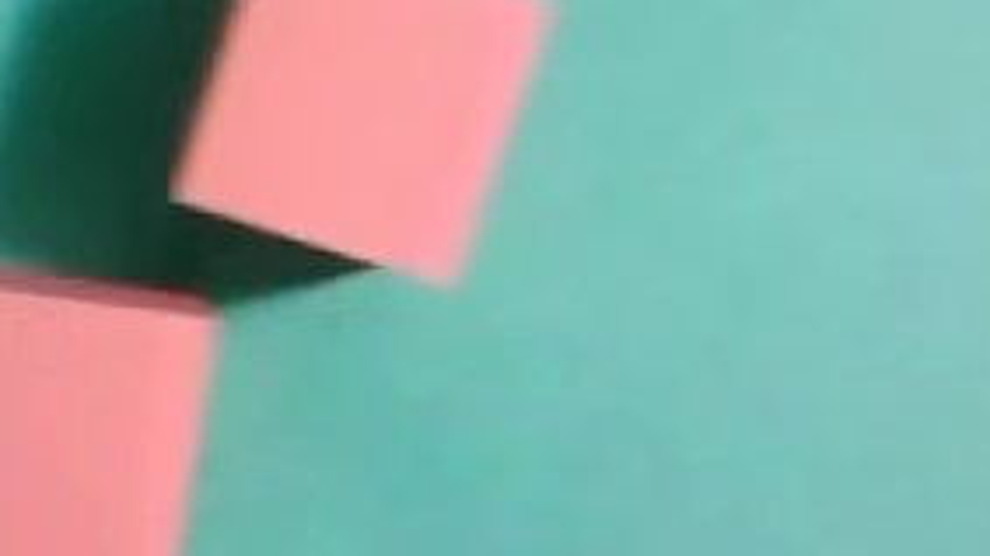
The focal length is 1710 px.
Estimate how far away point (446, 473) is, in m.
0.207
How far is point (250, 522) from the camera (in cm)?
20.5
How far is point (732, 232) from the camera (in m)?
0.208
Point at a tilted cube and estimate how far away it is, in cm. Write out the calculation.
Pixel: (362, 92)
Edges: (221, 53), (506, 149)
Size in pixels = √((506 - 221)² + (149 - 53)²) = 301 px
Actual size ≈ 3.0 cm
Depth = focal length · actual size / size in pixels = 1710 · 3.0 / 301 = 17.0 cm
